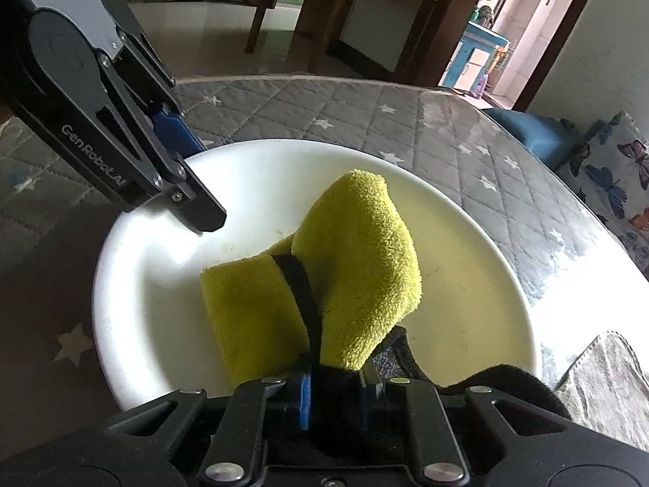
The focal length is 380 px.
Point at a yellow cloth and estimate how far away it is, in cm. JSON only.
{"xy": [352, 244], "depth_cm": 14.1}
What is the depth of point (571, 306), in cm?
29.6
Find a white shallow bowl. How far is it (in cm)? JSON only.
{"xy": [471, 323], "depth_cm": 20.5}
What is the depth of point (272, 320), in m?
0.14
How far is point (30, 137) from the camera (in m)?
0.22
